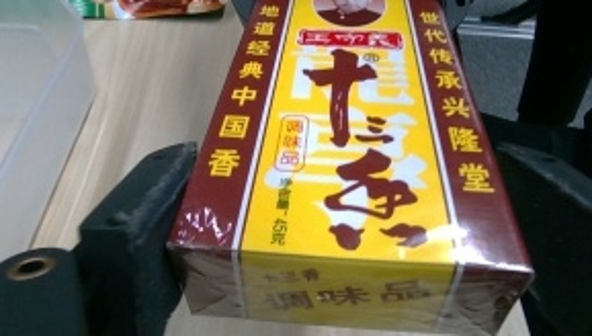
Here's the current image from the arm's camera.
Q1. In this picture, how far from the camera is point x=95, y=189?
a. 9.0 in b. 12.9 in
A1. a. 9.0 in

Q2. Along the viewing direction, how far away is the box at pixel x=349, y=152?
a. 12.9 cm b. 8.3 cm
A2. b. 8.3 cm

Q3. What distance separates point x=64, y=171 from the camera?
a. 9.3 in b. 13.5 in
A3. a. 9.3 in

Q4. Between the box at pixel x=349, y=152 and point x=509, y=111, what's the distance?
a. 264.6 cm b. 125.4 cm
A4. b. 125.4 cm

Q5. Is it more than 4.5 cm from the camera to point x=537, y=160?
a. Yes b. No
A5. a. Yes

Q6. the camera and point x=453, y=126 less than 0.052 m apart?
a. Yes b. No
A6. b. No

